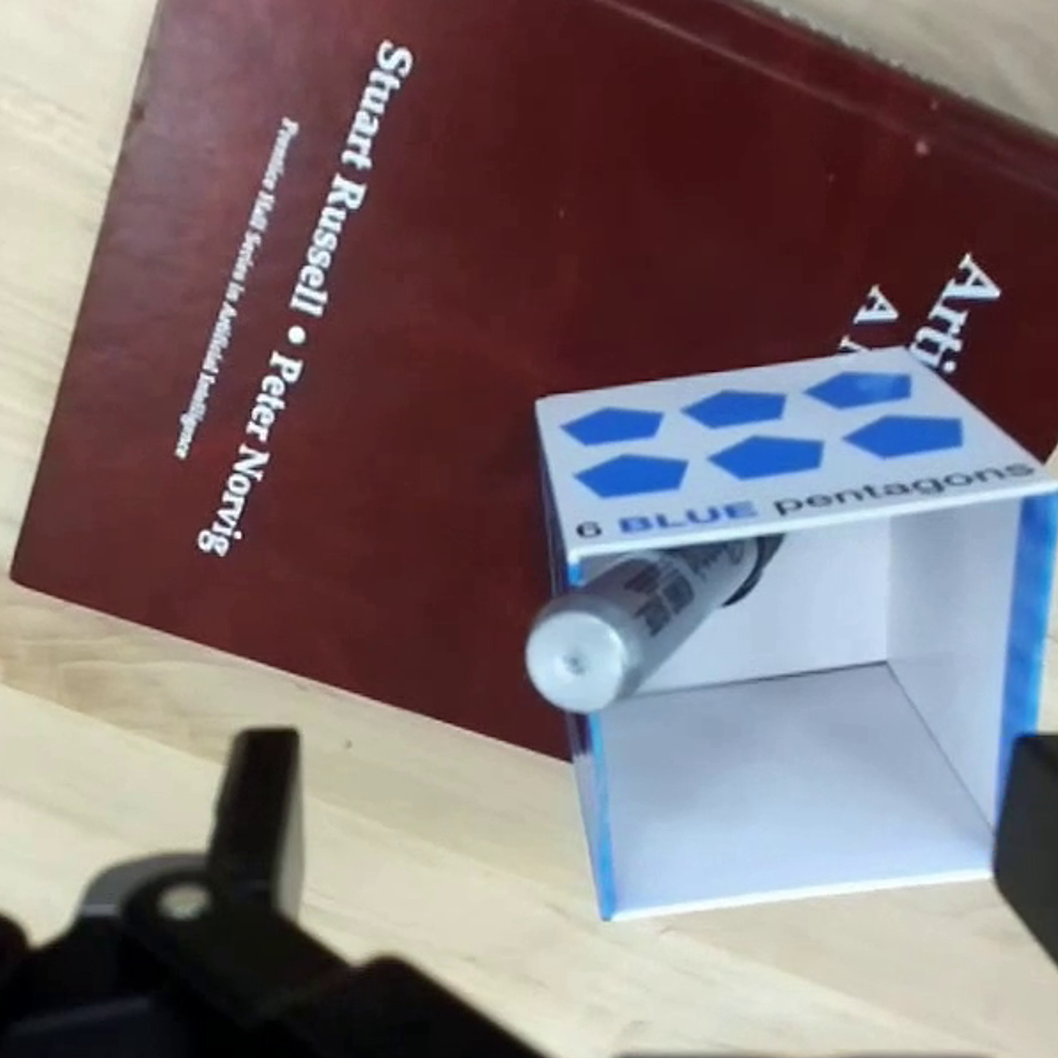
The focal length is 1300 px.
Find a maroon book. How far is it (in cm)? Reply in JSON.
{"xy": [479, 206], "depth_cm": 30.3}
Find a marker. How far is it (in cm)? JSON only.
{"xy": [621, 622], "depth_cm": 21.3}
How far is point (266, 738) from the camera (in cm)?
14.7
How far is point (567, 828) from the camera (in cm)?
42.8
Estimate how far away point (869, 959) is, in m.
0.456
